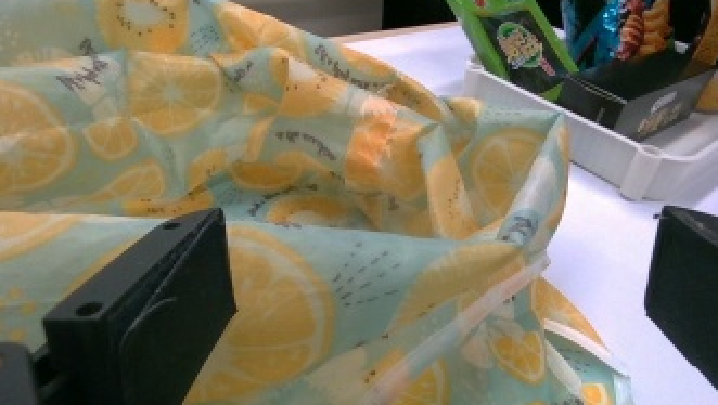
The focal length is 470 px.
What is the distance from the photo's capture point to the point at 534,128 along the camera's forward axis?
206 millimetres

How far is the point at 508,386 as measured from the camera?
0.167 metres

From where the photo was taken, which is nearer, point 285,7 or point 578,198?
point 578,198

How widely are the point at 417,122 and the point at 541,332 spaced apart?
4.25 inches

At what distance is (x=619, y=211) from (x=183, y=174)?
27.4 centimetres

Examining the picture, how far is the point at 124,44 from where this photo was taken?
22.5 centimetres

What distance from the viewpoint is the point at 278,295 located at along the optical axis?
104mm

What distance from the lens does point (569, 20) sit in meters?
0.469

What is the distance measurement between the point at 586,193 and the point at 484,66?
0.152 meters

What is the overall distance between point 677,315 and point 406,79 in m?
0.189

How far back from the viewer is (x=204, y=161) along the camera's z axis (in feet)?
0.825

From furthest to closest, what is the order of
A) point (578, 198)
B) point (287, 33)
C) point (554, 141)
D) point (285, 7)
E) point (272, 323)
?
1. point (285, 7)
2. point (578, 198)
3. point (287, 33)
4. point (554, 141)
5. point (272, 323)

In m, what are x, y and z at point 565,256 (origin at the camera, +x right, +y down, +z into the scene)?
(0.121, 0.032, 0.269)

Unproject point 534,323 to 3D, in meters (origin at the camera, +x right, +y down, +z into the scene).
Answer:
(0.075, 0.052, 0.195)

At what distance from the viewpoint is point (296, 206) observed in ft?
0.885

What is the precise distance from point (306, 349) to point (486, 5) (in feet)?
1.317

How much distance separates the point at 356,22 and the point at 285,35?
5.648 ft

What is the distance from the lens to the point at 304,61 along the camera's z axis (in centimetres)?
23.9

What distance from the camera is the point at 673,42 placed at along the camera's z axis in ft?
1.541

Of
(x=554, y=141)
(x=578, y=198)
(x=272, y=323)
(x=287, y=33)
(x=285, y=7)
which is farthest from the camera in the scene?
(x=285, y=7)

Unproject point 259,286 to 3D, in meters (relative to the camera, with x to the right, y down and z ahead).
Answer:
(-0.021, 0.018, 0.102)

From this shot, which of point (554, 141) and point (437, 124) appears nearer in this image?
point (554, 141)

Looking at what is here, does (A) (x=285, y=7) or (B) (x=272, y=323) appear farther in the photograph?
(A) (x=285, y=7)
